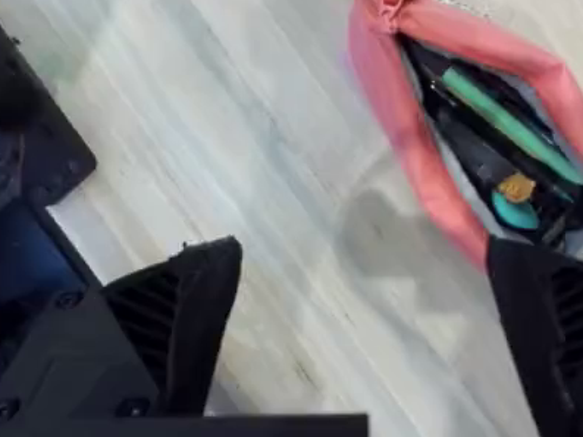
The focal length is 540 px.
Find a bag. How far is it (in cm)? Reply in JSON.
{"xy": [444, 105], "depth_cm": 35.9}
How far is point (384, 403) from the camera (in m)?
0.444
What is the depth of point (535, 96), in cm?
31.1
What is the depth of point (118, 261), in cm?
47.1
